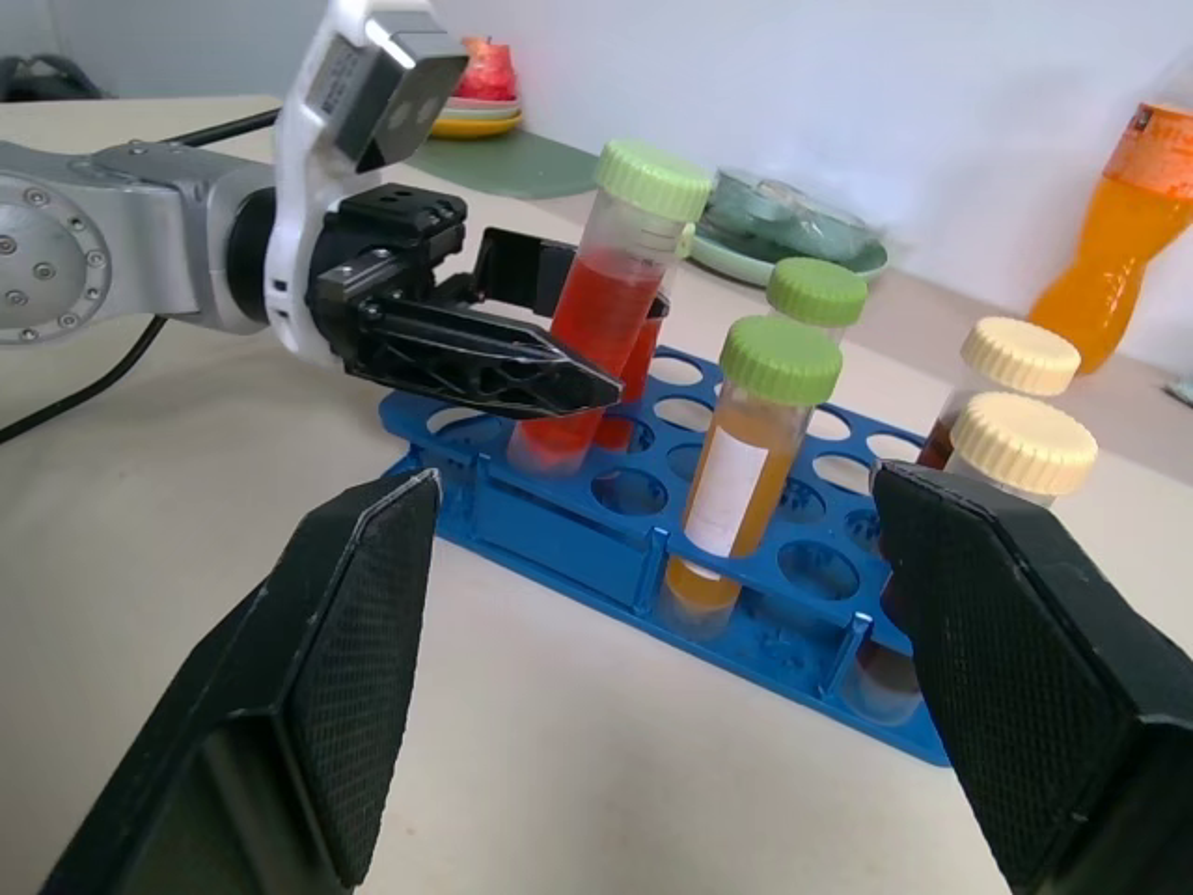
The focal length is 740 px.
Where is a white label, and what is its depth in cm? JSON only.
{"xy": [735, 465], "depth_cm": 21.8}
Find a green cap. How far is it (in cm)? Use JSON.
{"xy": [785, 362], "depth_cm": 20.0}
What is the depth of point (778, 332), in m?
0.213
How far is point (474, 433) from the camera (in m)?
0.271
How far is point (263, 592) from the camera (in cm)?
6.7
